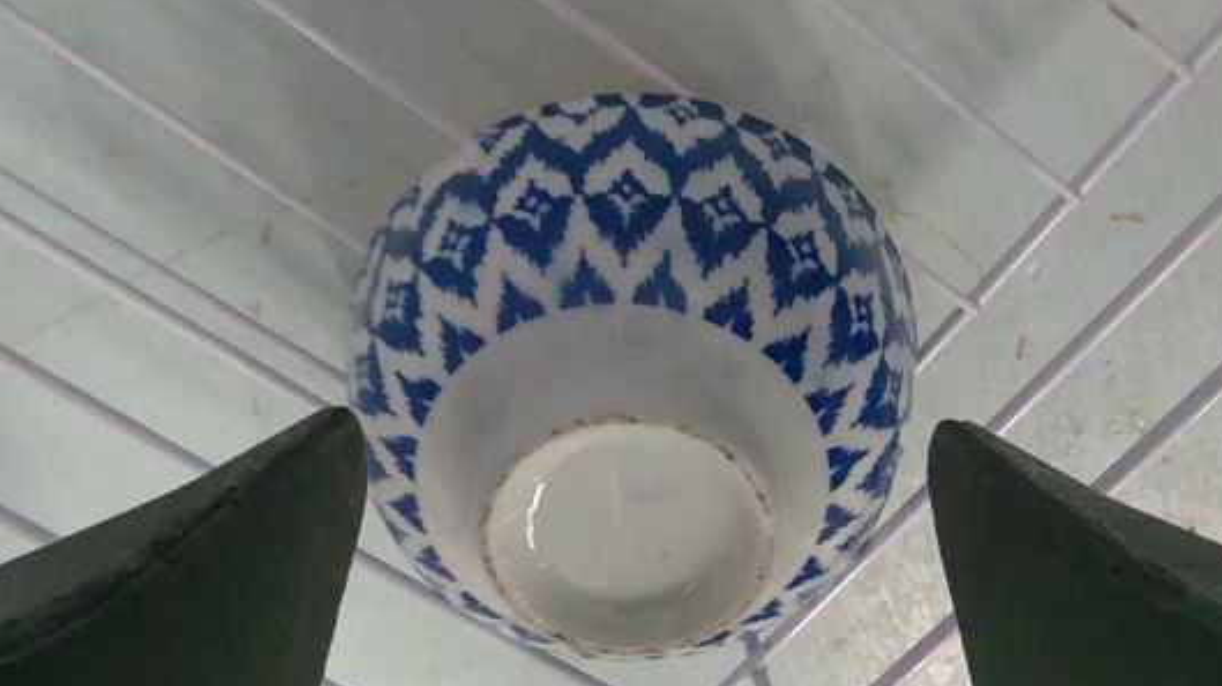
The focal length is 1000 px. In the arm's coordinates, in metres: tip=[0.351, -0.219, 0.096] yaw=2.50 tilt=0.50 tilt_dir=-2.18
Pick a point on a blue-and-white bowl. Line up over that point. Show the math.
Blue-and-white bowl: pixel (634, 352)
Spot straight below the gripper: (639, 436)
Error right in the picture ≈ -0.001 m
Error up in the picture ≈ 0.011 m
Picture right, in the arm's axes = (cos(yaw), sin(yaw)) = (cos(2.50), sin(2.50)) = (-0.801, 0.598)
Picture up, in the arm's axes = (-sin(yaw), cos(yaw)) = (-0.598, -0.801)
Move = error right × picture right + error up × picture up = -0.001 × (-0.801, 0.598) + 0.011 × (-0.598, -0.801) = (-0.006, -0.009) m
Goal = tip + move = (0.351, -0.219) + (-0.006, -0.009) = (0.345, -0.228) m
Distance to move = √((-0.006)² + (-0.009)²) = 0.011 m
Lined up before the move (within 0.02 m)? 0.011 < 0.02, so yes
